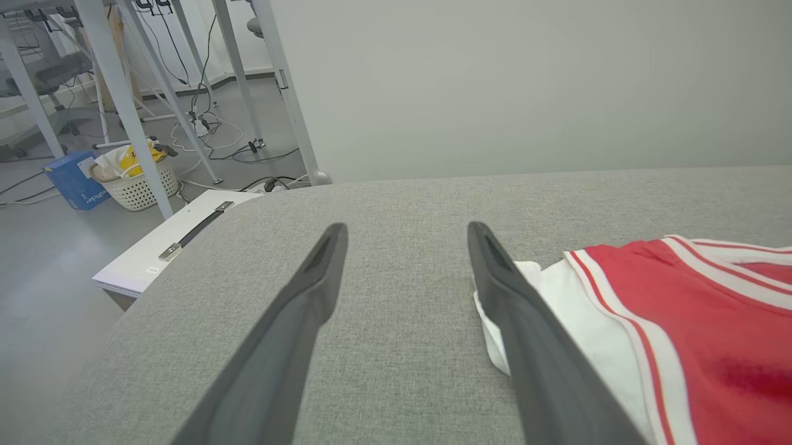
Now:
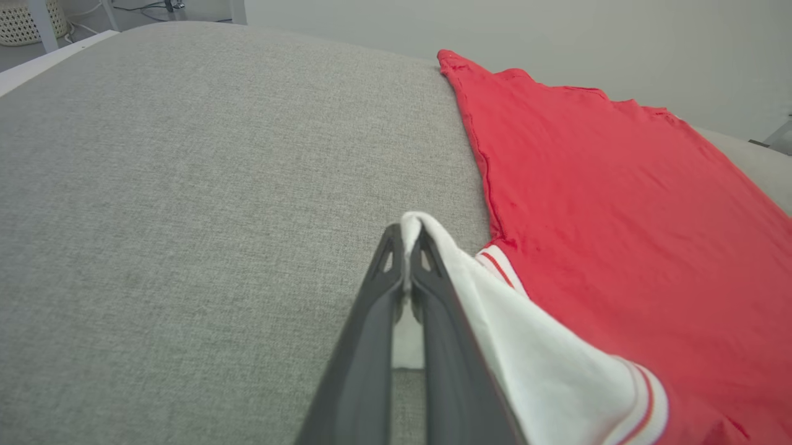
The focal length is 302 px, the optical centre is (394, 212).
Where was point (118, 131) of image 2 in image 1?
[214, 378]
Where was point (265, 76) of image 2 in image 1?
[344, 264]
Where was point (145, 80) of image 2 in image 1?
[235, 293]
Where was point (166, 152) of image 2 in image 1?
hidden
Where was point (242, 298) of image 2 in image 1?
out of view
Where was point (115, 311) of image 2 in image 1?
out of view
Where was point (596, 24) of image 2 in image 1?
[675, 77]
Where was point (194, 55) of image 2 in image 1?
[276, 248]
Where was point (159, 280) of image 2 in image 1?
out of view
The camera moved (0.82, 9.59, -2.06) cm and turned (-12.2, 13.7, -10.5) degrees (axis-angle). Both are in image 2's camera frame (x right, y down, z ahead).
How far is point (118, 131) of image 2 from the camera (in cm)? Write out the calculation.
Same point in image 1: (214, 378)
Lens distortion: too large to triangulate
Depth ≈ 19.4 cm
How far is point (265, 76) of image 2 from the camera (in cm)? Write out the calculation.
Same point in image 1: (344, 264)
Lens distortion: small
Corrected for the turn = (344, 264) rotated by (12.2, -13.7, 10.5) degrees = (263, 183)
Disparity in y = 183 - 76 = 107 px
Pixels from centre = 183 - 212 = -29 px
Depth = (focal length × move down - pixels from centre × move ahead) / disparity = (302 × 9.59 - (-29) × (-2.06)) / 107 = (2896.18 - 59.74) / 107 = 2836.44 / 107 = 26.5 cm
